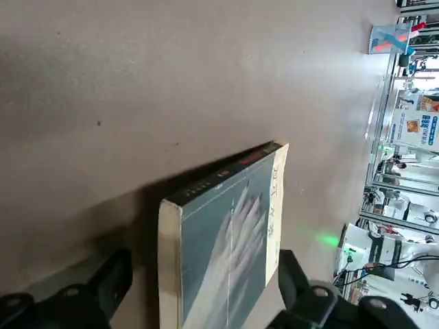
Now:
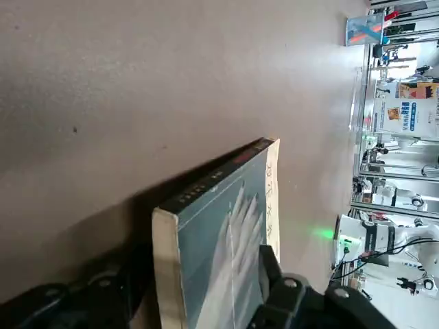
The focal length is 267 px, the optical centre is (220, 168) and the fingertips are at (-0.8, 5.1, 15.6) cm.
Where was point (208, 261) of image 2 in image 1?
[207, 252]
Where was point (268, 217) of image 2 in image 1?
[270, 218]
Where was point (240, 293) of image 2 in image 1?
[236, 287]
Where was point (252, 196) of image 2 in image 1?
[256, 196]
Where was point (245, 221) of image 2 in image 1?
[247, 219]
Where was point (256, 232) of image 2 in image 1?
[257, 230]
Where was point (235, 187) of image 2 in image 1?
[240, 186]
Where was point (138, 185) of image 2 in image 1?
[149, 177]
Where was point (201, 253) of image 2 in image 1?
[201, 244]
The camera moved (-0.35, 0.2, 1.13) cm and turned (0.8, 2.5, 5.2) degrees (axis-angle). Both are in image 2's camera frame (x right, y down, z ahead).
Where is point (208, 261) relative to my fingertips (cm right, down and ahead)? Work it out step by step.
In image 1: (207, 252)
Lens distortion: small
With the camera's turn undone = (207, 252) rotated by (-0.8, -2.5, -5.2) degrees = (203, 258)
Parallax in x = 203 − 208 = -5 px, too small to triangulate
Estimated depth ≈ 15.2 cm
Right of the camera = (x − centre x) × depth / focal length = (208 − 220) × 15.2 / 267 = -0.7 cm
Down from the camera = (y − centre y) × depth / focal length = (261 − 168) × 15.2 / 267 = 5.3 cm
Offset = (right, down, depth) − fingertips = (-0.7, 5.3, 15.2) − (-0.8, 5.1, 15.6) = (0.1, 0.2, -0.4) cm
Between the fingers? yes
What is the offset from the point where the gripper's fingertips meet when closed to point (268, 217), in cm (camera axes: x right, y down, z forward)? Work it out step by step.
In image 1: (270, 218)
Lens distortion: small
With the camera's turn undone = (270, 218) rotated by (-0.8, -2.5, -5.2) degrees = (263, 217)
Parallax in x = 263 − 268 = -5 px, too small to triangulate
Estimated depth ≈ 28.3 cm
Right of the camera = (x − centre x) × depth / focal length = (268 − 220) × 28.3 / 267 = 5.1 cm
Down from the camera = (y − centre y) × depth / focal length = (217 − 168) × 28.3 / 267 = 5.2 cm
Offset = (right, down, depth) − fingertips = (5.1, 5.2, 28.3) − (-0.8, 5.1, 15.6) = (5.9, 0.1, 12.7) cm
Between the fingers? no
